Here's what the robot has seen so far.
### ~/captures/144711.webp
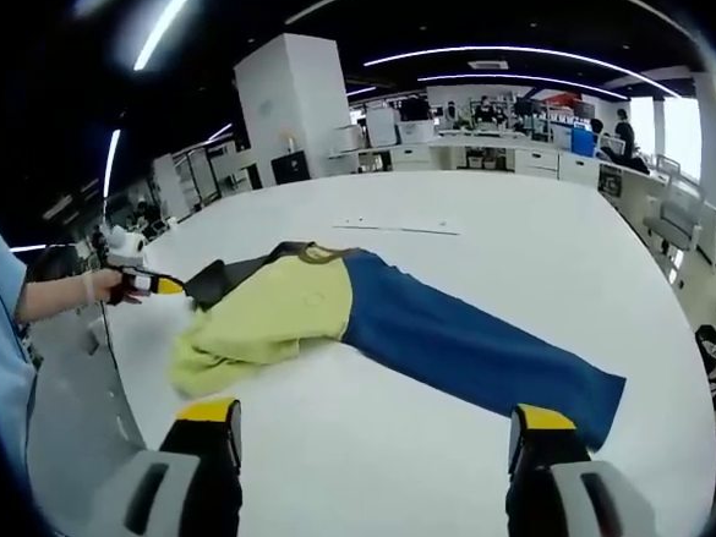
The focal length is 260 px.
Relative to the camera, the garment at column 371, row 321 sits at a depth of 11 inches.
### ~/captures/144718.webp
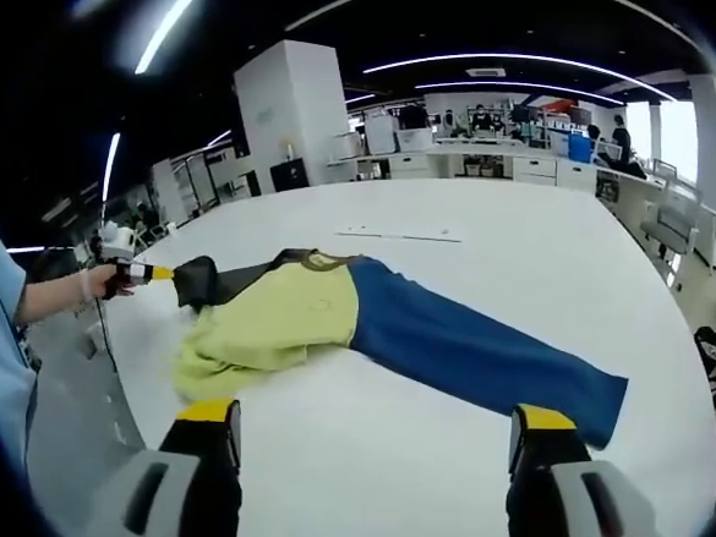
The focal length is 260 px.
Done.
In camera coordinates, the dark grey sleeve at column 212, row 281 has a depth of 17 inches.
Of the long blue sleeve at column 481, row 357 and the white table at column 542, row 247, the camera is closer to the long blue sleeve.
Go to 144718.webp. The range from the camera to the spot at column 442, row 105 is 206 inches.
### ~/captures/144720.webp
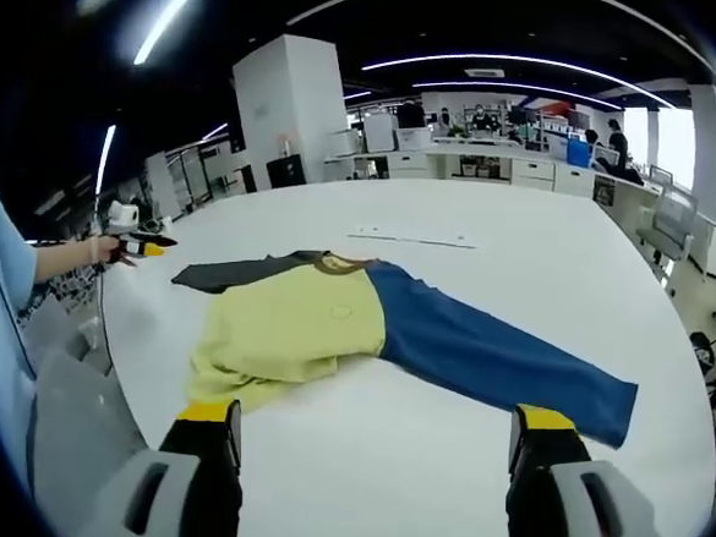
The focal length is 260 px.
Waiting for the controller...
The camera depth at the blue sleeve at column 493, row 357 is 9 inches.
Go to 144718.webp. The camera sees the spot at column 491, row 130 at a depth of 181 inches.
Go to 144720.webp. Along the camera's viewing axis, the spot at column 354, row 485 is 6 inches out.
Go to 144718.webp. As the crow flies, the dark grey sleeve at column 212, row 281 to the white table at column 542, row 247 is 24 inches.
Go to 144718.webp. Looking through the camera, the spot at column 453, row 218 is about 22 inches away.
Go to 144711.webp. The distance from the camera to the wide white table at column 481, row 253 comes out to 15 inches.
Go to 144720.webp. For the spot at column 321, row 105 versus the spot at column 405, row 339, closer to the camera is the spot at column 405, row 339.
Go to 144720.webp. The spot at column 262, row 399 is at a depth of 9 inches.
